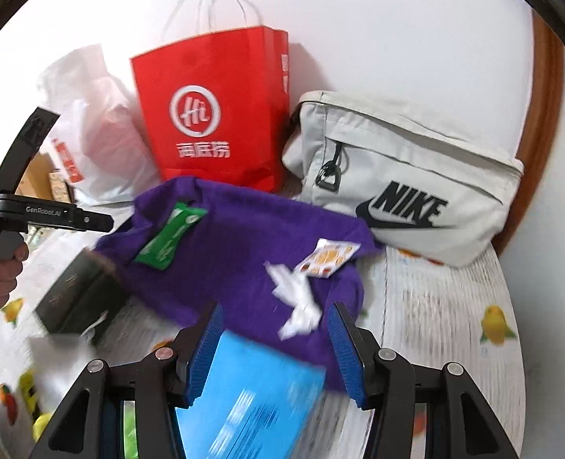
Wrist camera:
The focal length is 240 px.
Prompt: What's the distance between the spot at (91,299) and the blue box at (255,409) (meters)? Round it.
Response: approximately 0.21 m

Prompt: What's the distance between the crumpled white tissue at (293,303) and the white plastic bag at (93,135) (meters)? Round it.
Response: approximately 0.41 m

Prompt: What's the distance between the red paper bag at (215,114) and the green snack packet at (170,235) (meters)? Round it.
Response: approximately 0.19 m

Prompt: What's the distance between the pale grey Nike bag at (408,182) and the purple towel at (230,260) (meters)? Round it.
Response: approximately 0.24 m

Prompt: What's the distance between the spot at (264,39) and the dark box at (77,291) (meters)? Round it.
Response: approximately 0.37 m

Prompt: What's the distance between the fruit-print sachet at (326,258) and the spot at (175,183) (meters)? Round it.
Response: approximately 0.29 m

